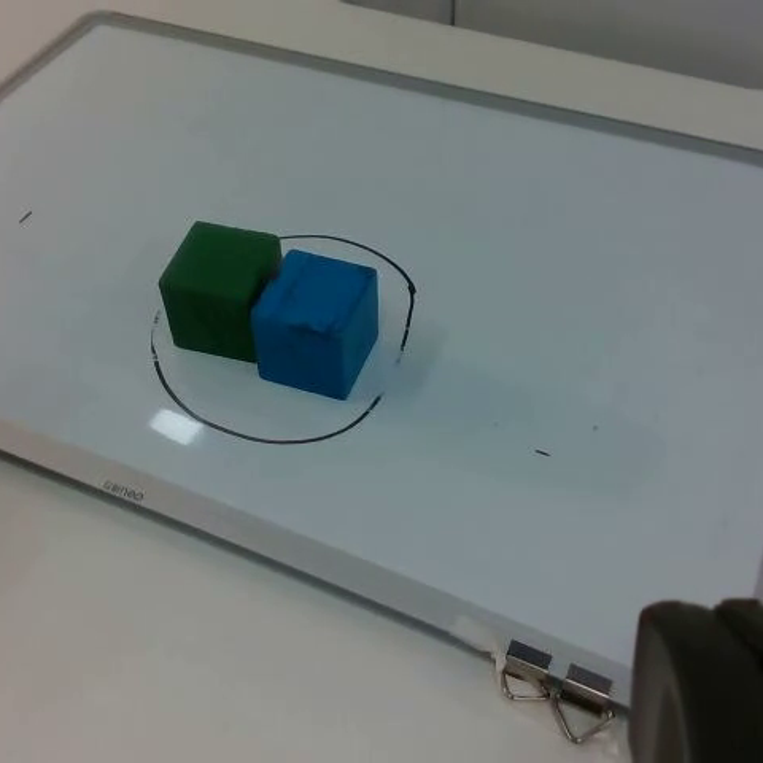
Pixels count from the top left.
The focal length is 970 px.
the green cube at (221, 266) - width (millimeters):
50
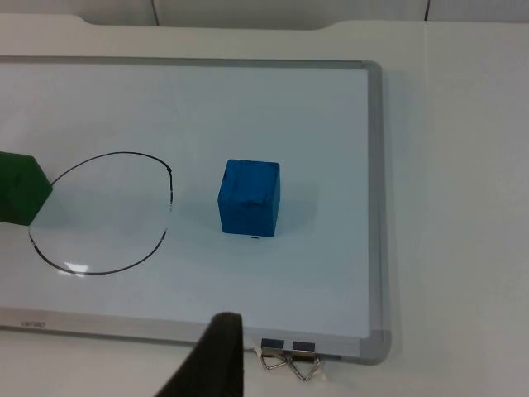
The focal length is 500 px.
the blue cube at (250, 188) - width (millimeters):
56
